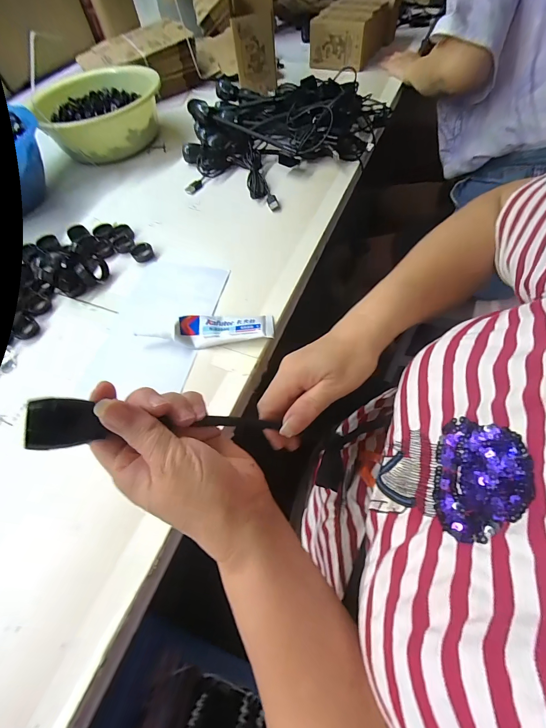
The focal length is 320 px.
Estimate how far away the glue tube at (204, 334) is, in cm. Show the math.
Endpoints: (134, 333), (274, 333)
Real size: about 15.5 cm
Size in the image = 274 - 134 = 140 px
Distance = focal length * real size / size in the image = 320 * 15.5 / 140 = 35.4 cm
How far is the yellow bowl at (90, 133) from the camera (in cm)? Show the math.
Endpoints: (31, 109), (157, 110)
Real size: about 23.2 cm
Size in the image = sqrt((157 - 31)^2 + (110 - 109)^2) = 126 px
Distance = focal length * real size / size in the image = 320 * 23.2 / 126 = 58.9 cm
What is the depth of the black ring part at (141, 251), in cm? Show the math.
Endpoints: (130, 254), (154, 254)
Real size: about 3.4 cm
Size in the image = 154 - 130 = 24 px
Distance = focal length * real size / size in the image = 320 * 3.4 / 24 = 45.3 cm
